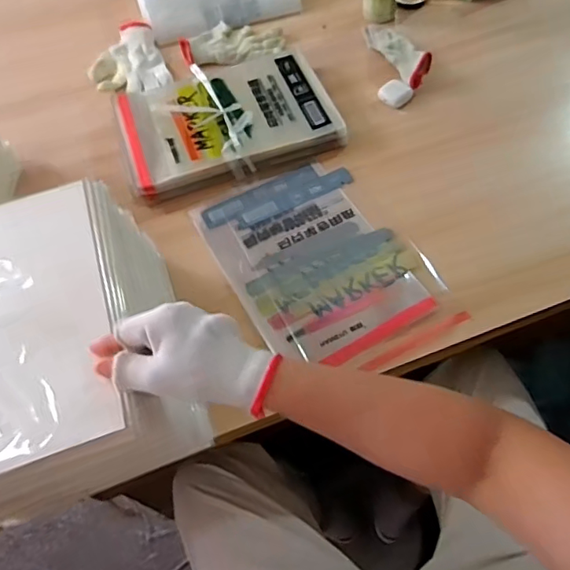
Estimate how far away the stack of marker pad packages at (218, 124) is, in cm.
84.7
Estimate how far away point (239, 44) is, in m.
0.960
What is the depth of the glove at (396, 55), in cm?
92.9
